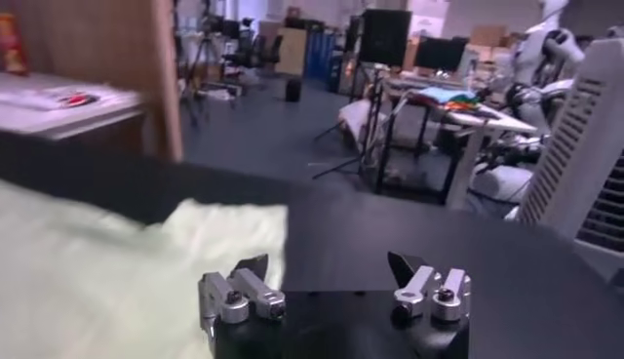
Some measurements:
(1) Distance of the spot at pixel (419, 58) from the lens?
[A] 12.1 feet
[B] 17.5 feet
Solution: [A]
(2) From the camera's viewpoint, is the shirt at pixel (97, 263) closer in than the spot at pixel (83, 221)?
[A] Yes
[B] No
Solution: [A]
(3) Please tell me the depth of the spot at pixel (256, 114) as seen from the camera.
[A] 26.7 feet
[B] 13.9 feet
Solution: [B]
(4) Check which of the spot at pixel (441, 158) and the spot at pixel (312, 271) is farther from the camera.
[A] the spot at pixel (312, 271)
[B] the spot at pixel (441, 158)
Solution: [B]
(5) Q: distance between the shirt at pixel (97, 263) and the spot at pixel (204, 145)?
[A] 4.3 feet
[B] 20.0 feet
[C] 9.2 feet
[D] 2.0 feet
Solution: [C]
